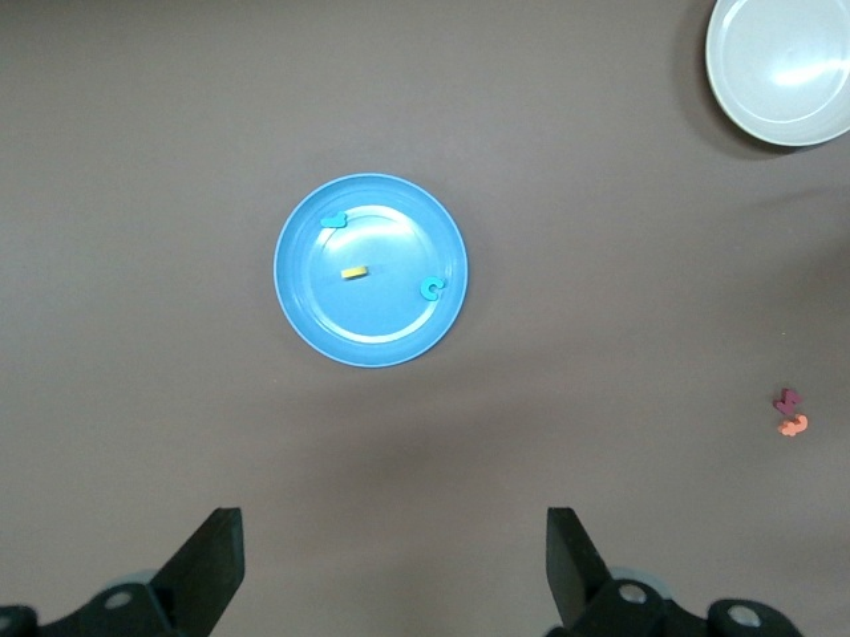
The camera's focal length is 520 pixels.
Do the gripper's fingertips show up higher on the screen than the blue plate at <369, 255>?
No.
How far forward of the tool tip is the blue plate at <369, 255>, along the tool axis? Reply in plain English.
The forward distance from the fingertips along the gripper's pointing direction to the blue plate at <369, 255> is 0.386 meters.
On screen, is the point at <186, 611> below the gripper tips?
Yes.
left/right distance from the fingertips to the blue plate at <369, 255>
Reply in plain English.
Measured sideways from the fingers, the position of the blue plate at <369, 255> is 0.052 meters to the left.
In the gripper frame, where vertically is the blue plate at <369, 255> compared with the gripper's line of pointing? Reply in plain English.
In the gripper frame, the vertical correction needed to align with the blue plate at <369, 255> is 0.101 meters up.
